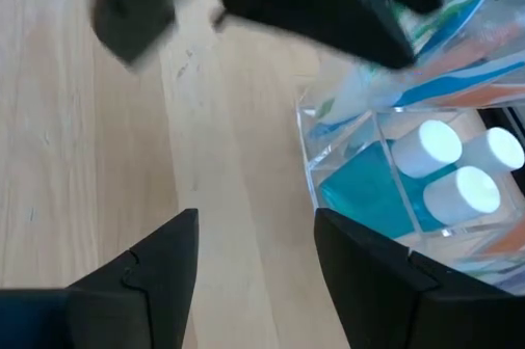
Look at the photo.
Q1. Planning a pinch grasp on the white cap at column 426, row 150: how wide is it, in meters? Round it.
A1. approx. 0.02m

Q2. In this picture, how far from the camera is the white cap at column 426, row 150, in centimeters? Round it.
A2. approx. 15cm

